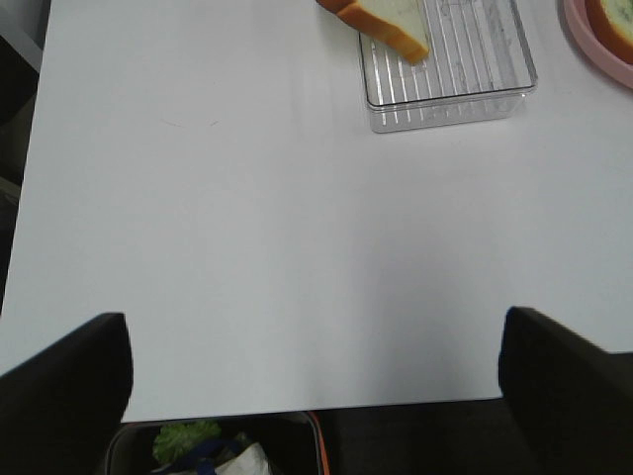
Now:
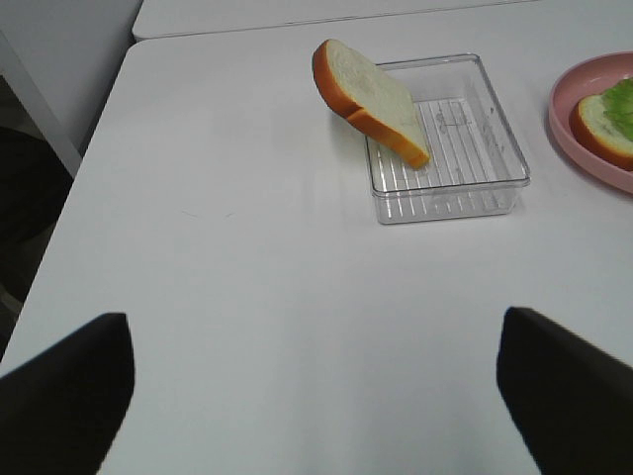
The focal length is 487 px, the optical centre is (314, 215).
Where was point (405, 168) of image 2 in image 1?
[401, 63]
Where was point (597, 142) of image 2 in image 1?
[612, 31]
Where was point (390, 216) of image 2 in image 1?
[384, 124]
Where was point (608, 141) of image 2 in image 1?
[624, 29]
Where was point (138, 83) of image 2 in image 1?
out of view
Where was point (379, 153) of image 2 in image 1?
[373, 45]
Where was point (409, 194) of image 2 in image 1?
[407, 107]
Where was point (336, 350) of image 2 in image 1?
[333, 271]
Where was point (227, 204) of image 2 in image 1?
[210, 112]
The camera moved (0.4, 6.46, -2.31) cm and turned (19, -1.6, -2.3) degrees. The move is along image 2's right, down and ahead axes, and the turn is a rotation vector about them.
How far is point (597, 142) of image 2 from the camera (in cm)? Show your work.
Match in image 1: (612, 31)
Lens distortion: small
With the camera's turn undone = (612, 31) rotated by (-19, 1.6, 2.3) degrees = (616, 211)
Disparity in y = 211 - 142 = 69 px
Pixels from centre = 211 - 215 = -4 px
Depth = (focal length · move down - pixels from centre · move ahead) / disparity = (487 · 6.46 - (-4) · (-2.31)) / 69 = (3146.02 - 9.24) / 69 = 3136.78 / 69 = 45.5 cm
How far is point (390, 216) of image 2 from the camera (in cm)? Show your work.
Match in image 1: (384, 124)
Lens distortion: small
With the camera's turn undone = (384, 124) rotated by (-19, 1.6, 2.3) degrees = (398, 290)
Disparity in y = 290 - 216 = 74 px
Pixels from centre = 290 - 215 = 75 px
Depth = (focal length · move down - pixels from centre · move ahead) / disparity = (487 · 6.46 - 75 · (-2.31)) / 74 = (3146.02 - (-173.25)) / 74 = 3319.27 / 74 = 44.9 cm
